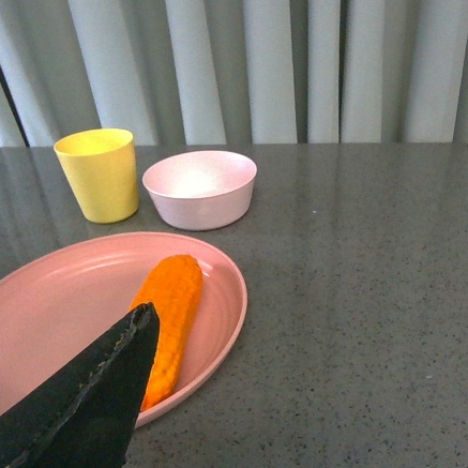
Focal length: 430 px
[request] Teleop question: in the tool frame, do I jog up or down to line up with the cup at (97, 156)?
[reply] down
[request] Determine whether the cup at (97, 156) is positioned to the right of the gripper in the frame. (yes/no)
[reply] no
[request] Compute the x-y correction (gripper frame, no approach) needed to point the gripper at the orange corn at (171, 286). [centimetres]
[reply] 8.8 cm to the left and 12.6 cm down
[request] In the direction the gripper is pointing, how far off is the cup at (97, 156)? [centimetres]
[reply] approx. 30.2 cm
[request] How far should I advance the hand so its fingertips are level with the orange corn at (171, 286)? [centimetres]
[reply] approx. 16.2 cm
